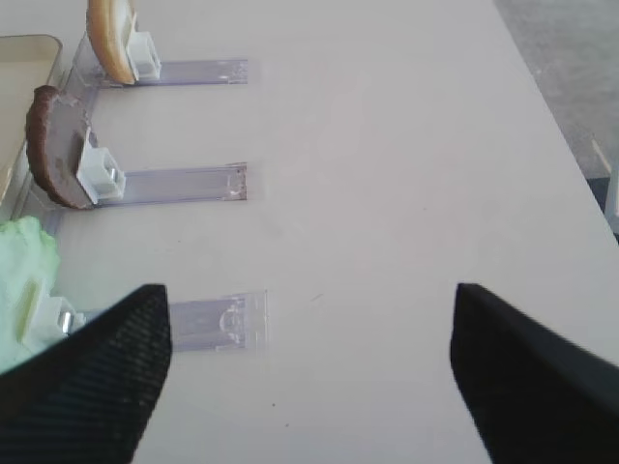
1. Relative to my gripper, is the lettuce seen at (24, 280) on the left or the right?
left
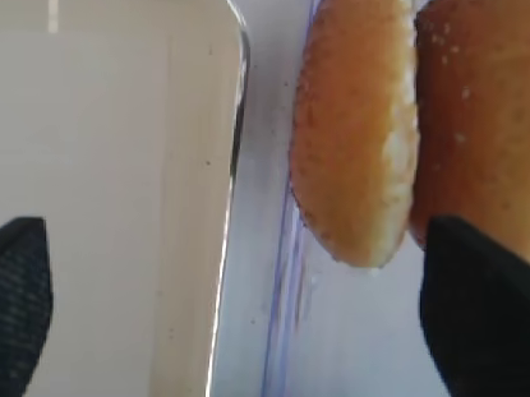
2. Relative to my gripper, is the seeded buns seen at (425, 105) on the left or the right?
right
